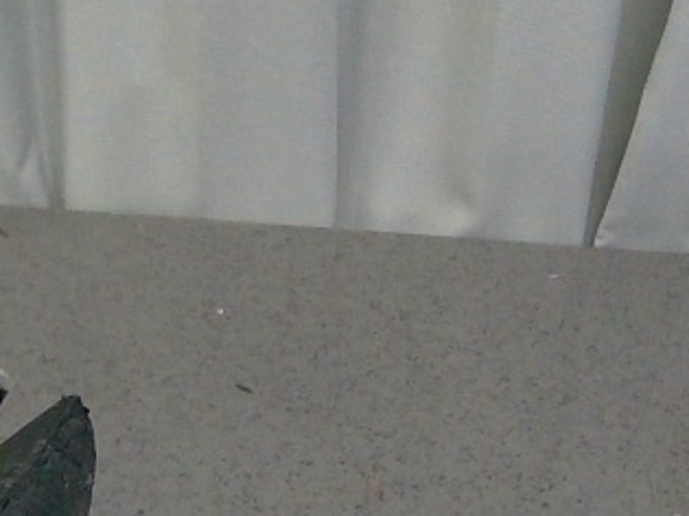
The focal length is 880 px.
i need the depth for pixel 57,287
roughly 0.590 meters
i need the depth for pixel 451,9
roughly 0.572 meters
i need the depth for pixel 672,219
roughly 0.649 meters
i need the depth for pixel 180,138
roughly 0.637 meters
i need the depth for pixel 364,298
roughly 0.595 meters
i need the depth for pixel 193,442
roughly 0.476 meters
